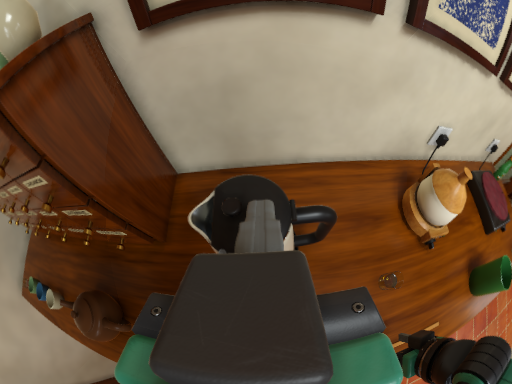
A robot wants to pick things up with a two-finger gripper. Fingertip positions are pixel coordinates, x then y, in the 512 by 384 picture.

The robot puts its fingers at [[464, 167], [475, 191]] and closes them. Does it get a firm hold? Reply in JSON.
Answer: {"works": false, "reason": "misses"}

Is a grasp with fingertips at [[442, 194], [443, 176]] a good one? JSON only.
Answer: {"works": false, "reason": "slips"}

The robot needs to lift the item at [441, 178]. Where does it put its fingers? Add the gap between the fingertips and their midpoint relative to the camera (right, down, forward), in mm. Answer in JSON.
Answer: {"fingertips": [[456, 167], [469, 193]], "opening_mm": 71, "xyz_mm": [483, -28, 260]}

